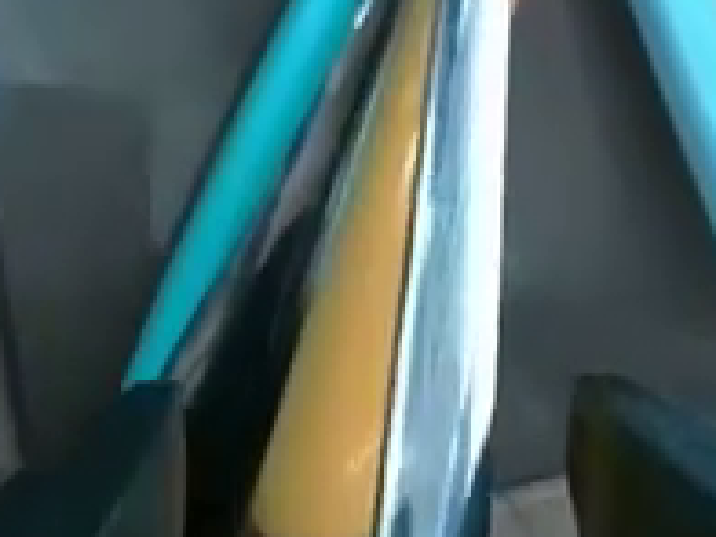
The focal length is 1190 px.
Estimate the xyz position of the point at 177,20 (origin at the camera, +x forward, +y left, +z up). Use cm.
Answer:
(16.4, 2.5, 3.4)

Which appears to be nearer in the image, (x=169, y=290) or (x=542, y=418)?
(x=169, y=290)

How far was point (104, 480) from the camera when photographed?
8.4cm

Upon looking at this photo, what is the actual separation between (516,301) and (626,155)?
0.091 feet

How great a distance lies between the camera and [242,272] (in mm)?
152

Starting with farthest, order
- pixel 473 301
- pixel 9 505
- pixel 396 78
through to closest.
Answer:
pixel 396 78 → pixel 473 301 → pixel 9 505

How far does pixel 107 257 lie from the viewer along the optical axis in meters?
0.16

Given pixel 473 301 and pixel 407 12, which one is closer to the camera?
pixel 473 301

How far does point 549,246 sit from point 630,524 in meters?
0.08

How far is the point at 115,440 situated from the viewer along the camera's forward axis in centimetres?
9.1

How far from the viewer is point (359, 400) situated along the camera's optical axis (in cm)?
14.5

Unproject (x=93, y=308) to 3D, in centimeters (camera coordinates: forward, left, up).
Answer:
(16.3, 3.7, -0.5)

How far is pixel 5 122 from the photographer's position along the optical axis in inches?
6.23

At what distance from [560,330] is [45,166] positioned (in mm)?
80

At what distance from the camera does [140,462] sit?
8.7 cm

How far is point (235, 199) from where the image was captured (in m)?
0.15

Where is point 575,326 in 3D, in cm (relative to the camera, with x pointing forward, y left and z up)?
(18.4, -3.3, -0.9)

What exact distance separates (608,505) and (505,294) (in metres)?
0.07

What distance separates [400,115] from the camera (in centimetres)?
14.8

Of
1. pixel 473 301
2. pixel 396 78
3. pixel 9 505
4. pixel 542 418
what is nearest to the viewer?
pixel 9 505

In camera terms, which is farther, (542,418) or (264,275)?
(542,418)

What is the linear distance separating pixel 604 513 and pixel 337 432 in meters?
0.04
